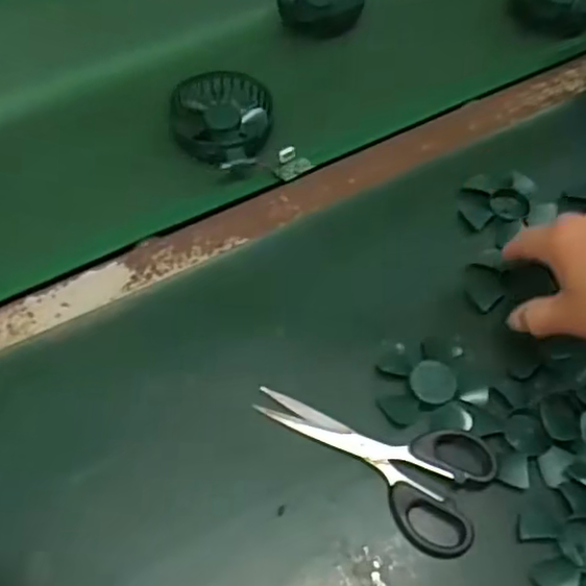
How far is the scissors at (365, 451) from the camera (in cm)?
41.2
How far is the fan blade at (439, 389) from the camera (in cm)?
43.9
